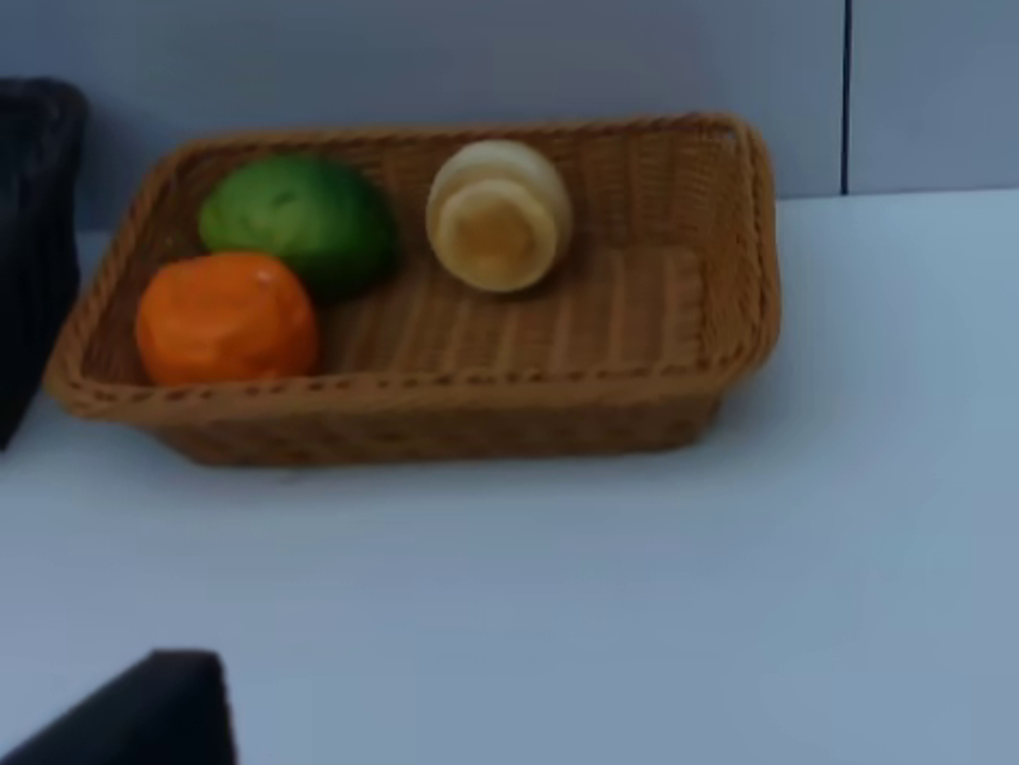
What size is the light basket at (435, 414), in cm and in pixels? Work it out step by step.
True size ≈ 30.2 cm
Edges: (78, 308), (777, 278)
Size in pixels = √((777 - 78)² + (308 - 278)²) = 700 px
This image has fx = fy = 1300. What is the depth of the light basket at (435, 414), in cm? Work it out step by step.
Distance from the camera = focal length · true size / size in pixels = 1300 · 30.2 / 700 = 56.1 cm
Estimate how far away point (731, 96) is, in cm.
67.4
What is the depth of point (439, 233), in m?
0.613
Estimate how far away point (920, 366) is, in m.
0.604
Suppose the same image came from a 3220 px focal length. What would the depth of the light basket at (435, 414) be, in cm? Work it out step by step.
Distance from the camera = focal length · true size / size in pixels = 3220 · 30.2 / 700 = 138.9 cm
